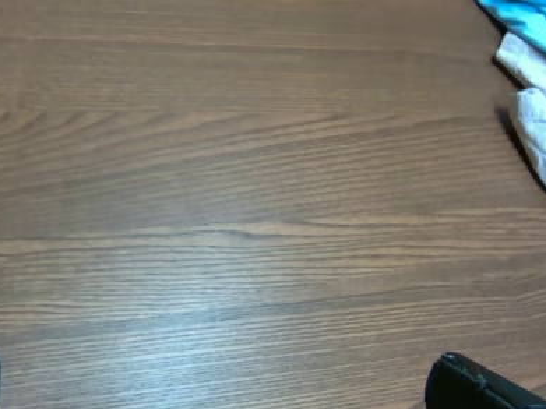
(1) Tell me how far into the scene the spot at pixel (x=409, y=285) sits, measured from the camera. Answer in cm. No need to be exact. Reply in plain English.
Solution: Depth: 42 centimeters.
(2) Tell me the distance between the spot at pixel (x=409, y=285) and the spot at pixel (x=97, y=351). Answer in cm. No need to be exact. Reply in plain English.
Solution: Estimated: 27 centimeters.
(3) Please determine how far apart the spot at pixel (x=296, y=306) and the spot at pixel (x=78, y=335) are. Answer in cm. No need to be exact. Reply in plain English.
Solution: It comes to 17 centimeters.
